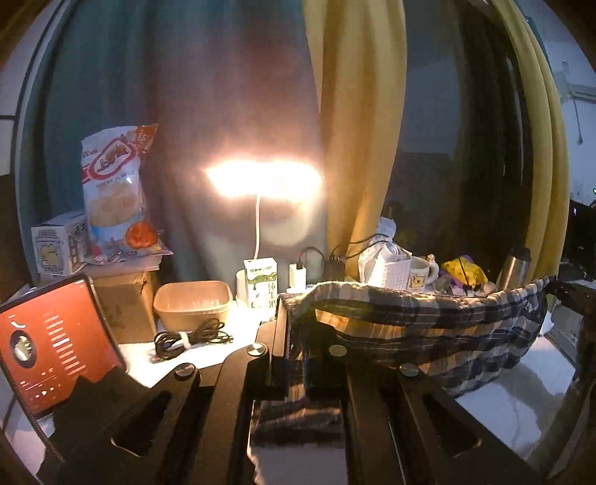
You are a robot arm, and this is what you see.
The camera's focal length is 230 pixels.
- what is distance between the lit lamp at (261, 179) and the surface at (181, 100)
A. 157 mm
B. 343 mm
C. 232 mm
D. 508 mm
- C. 232 mm
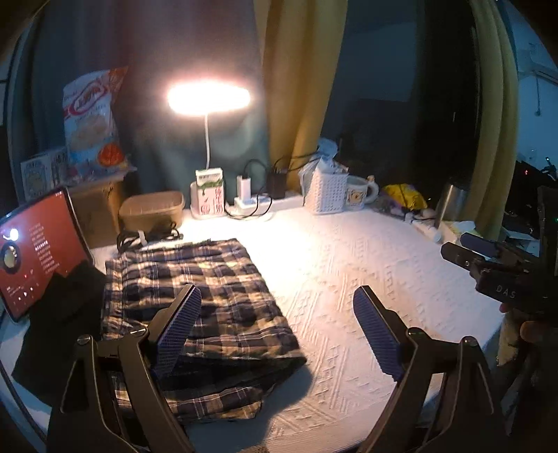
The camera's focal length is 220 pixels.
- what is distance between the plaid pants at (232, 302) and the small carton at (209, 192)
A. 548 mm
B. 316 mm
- B. 316 mm
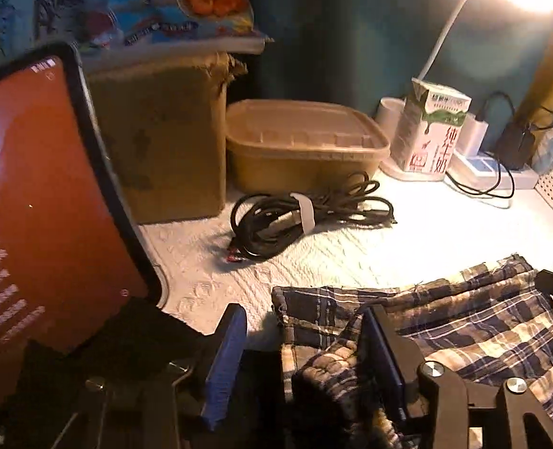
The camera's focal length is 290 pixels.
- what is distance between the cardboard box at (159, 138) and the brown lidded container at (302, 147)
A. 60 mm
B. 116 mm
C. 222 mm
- B. 116 mm
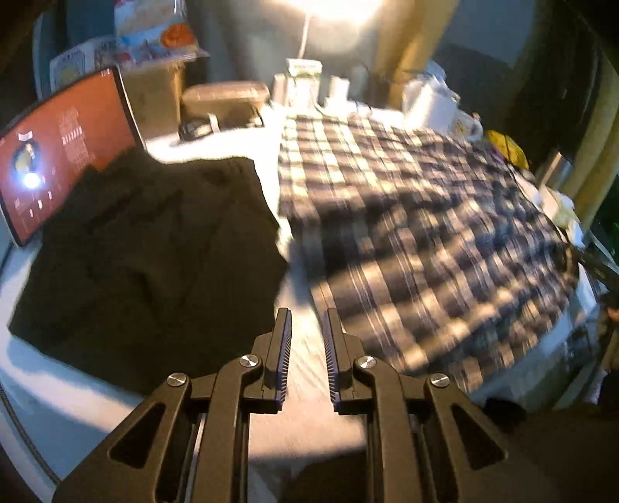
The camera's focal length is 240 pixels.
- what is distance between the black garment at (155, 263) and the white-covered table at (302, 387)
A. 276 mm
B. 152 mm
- B. 152 mm
